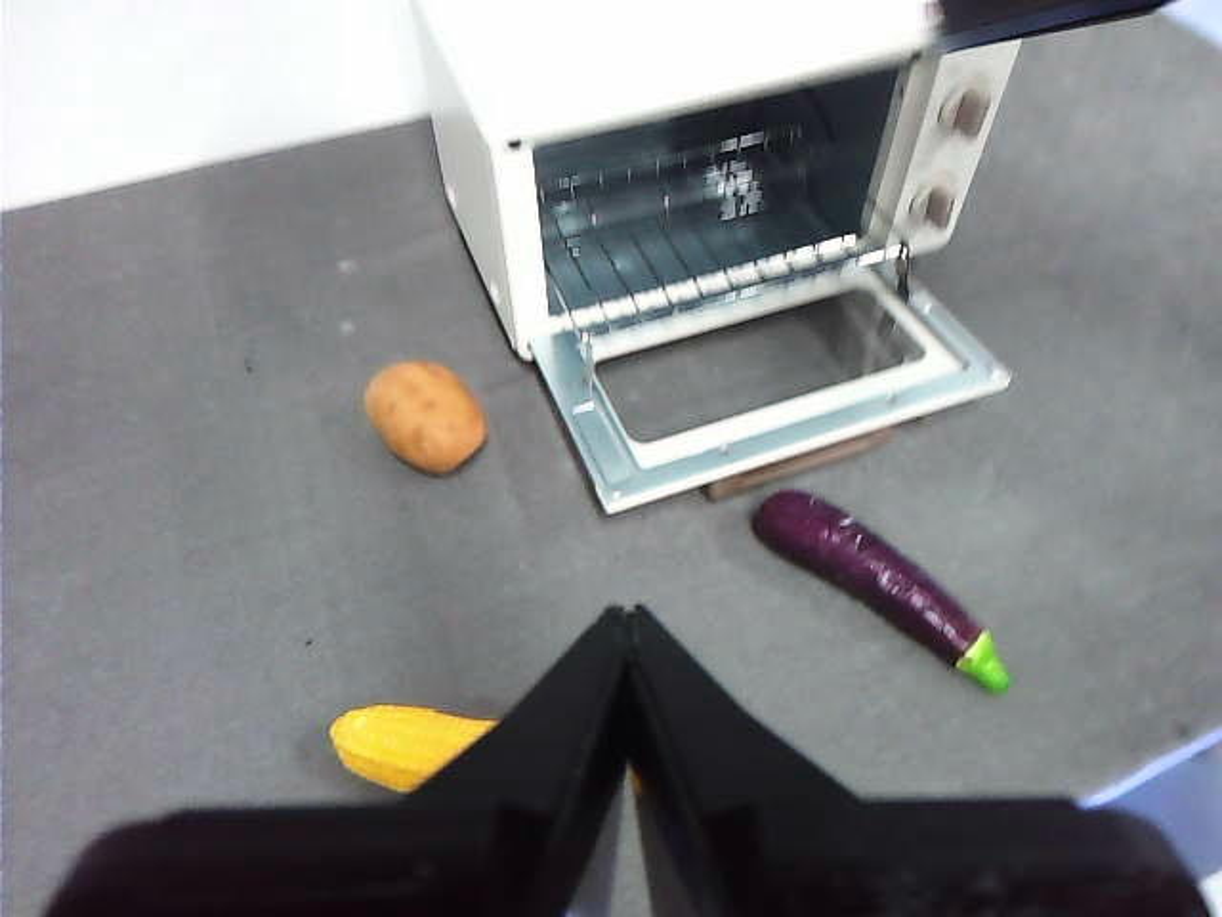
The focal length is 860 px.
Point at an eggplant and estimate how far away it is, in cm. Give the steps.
Position in the image: (808, 530)
Edge pixels: (764, 501), (995, 651)
Apparent size = √((995 - 764)² + (651 - 501)²) = 275 px
Actual size ≈ 15.4 cm
Distance from the camera = focal length × actual size / apparent size = 860 × 15.4 / 275 = 48.2 cm
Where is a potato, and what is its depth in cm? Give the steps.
Position in the image: (426, 415)
Edge pixels: (388, 365), (461, 462)
Apparent size = √((461 - 388)² + (462 - 365)²) = 121 px
Actual size ≈ 8.2 cm
Distance from the camera = focal length × actual size / apparent size = 860 × 8.2 / 121 = 58.3 cm
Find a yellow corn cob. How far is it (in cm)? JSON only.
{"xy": [392, 746], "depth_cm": 43.4}
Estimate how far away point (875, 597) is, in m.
0.507
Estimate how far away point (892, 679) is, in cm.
49.8
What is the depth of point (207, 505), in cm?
56.9
